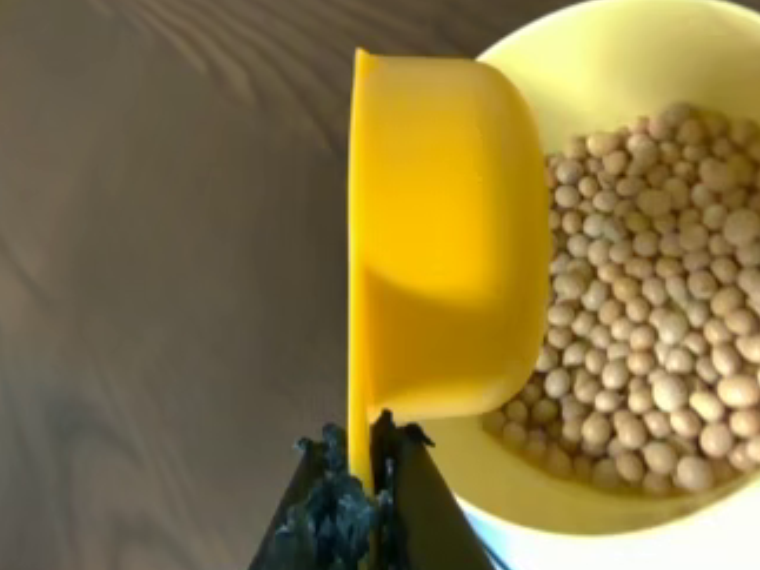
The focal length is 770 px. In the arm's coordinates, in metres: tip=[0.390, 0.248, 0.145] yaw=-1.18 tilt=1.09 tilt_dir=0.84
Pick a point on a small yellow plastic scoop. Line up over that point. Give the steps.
Small yellow plastic scoop: at (448, 158)
Spot straight below the gripper: (609, 558)
Gap right in the picture ≈ 0.016 m (measured in the arm's xy plane; from this camera angle, the point appears left of the landing spot)
Gap up in the picture ≈ 0.049 m
Picture right, in the arm's axes = (cos(yaw), sin(yaw)) = (cos(-1.18), sin(-1.18)) = (0.381, -0.925)
Picture up, in the arm's axes = (-sin(yaw), cos(yaw)) = (0.925, 0.381)
Move = gap right × picture right + gap up × picture up = 0.016 × (0.381, -0.925) + 0.049 × (0.925, 0.381) = (0.051, 0.004) m
Goal = tip + move = (0.390, 0.248) + (0.051, 0.004) = (0.441, 0.252) m
Distance to move = √(0.051² + 0.004²) = 0.051 m
Already lined up (within 0.02 m)? 0.051 ≥ 0.02, so no
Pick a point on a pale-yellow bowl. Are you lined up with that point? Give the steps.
Pale-yellow bowl: at (624, 55)
Spot straight below the gripper: (609, 558)
Gap right in the picture ≈ 0.025 m
Gap up in the picture ≈ 0.109 m
Picture right, in the arm's axes = (cos(yaw), sin(yaw)) = (cos(-1.18), sin(-1.18)) = (0.381, -0.925)
Picture up, in the arm's axes = (-sin(yaw), cos(yaw)) = (0.925, 0.381)
Move = gap right × picture right + gap up × picture up = 0.025 × (0.381, -0.925) + 0.109 × (0.925, 0.381) = (0.110, 0.018) m
Goal = tip + move = (0.390, 0.248) + (0.110, 0.018) = (0.500, 0.266) m
Distance to move = √(0.110² + 0.018²) = 0.111 m
Lined up (within 0.02 m)? 0.111 ≥ 0.02, so no
